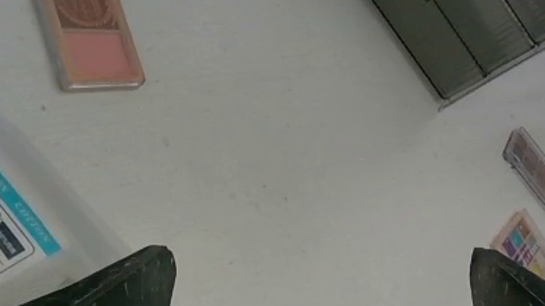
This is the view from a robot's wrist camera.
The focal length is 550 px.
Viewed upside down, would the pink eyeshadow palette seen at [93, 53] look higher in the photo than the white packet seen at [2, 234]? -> no
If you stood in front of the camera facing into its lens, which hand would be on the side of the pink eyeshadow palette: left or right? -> right
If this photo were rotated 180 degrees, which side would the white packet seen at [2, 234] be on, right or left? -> right
